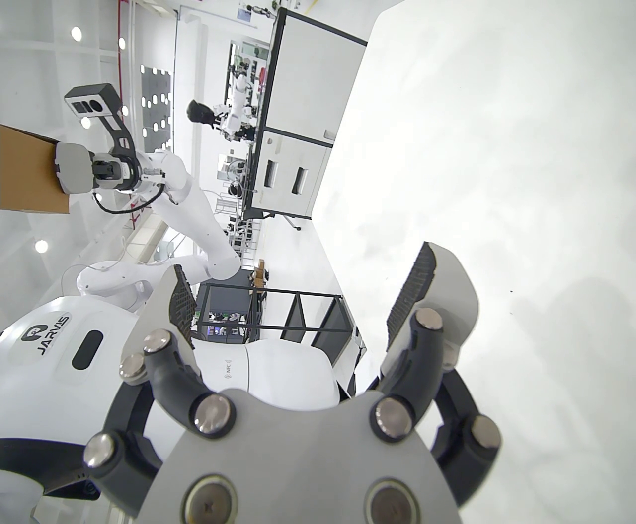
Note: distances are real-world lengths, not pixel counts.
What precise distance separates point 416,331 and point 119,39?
7827 mm

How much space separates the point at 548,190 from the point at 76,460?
0.643 meters

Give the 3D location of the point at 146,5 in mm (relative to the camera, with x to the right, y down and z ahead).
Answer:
(-3335, -5254, 4410)

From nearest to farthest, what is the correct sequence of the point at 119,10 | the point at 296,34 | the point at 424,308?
the point at 424,308
the point at 296,34
the point at 119,10

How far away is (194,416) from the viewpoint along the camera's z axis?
5.8cm

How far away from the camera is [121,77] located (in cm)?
510.7

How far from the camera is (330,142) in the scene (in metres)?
0.959

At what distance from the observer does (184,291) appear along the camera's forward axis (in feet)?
0.343

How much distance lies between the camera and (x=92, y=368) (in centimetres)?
33.9

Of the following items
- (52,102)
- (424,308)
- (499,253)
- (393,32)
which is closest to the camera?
(424,308)

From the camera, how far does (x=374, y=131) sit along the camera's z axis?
519 millimetres

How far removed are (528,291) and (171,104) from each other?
7655 mm

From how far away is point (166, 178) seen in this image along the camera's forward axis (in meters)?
0.455

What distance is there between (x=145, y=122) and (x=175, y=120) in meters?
0.695

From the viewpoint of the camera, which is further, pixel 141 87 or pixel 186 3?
pixel 141 87

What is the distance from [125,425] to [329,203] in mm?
684

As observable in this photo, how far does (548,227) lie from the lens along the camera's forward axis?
0.200 meters

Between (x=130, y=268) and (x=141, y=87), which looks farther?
(x=141, y=87)

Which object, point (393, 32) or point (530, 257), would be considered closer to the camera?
point (530, 257)

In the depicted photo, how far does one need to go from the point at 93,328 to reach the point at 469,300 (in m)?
0.515

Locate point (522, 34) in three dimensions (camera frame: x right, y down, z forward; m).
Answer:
(0.242, -0.249, 0.227)

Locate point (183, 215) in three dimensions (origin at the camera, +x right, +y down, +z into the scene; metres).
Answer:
(-0.277, -0.091, 0.528)

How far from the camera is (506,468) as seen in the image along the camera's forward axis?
20.0 centimetres
